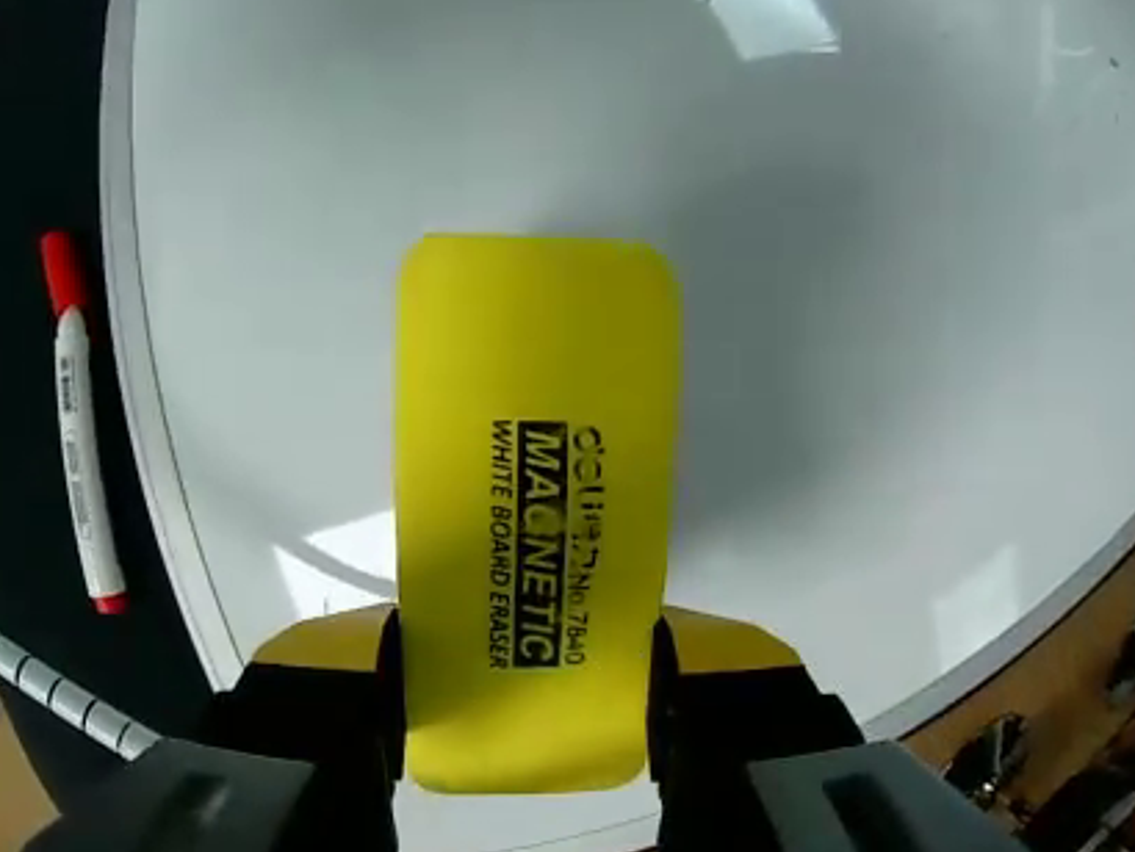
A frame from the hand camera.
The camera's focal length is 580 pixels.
I want the one farther from the camera, the yellow eraser at x=532, y=341 or the marker. The marker.
To pick up the yellow eraser at x=532, y=341, how wide is it across? Approximately 4.3 centimetres.
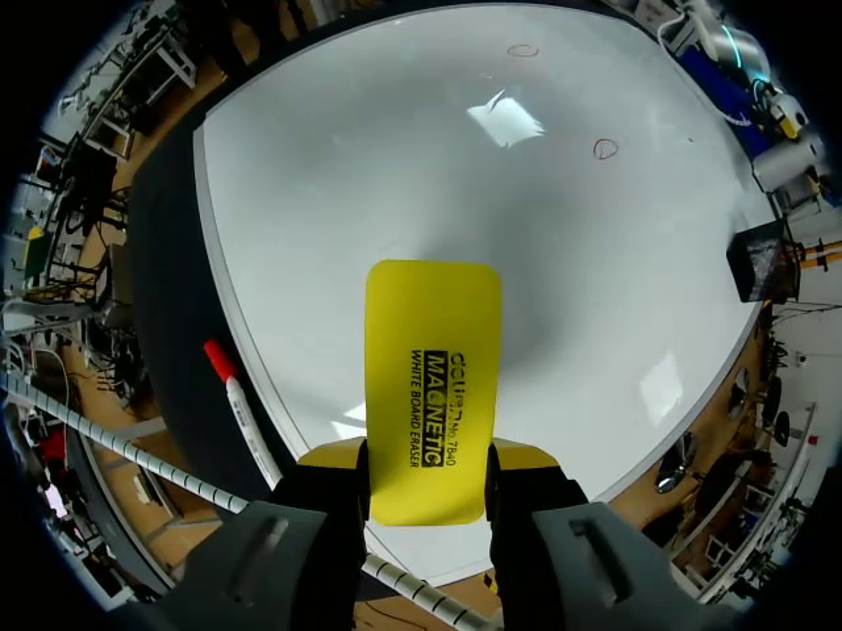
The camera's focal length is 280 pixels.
I want the one farther from the camera, the marker or the yellow eraser. The marker.
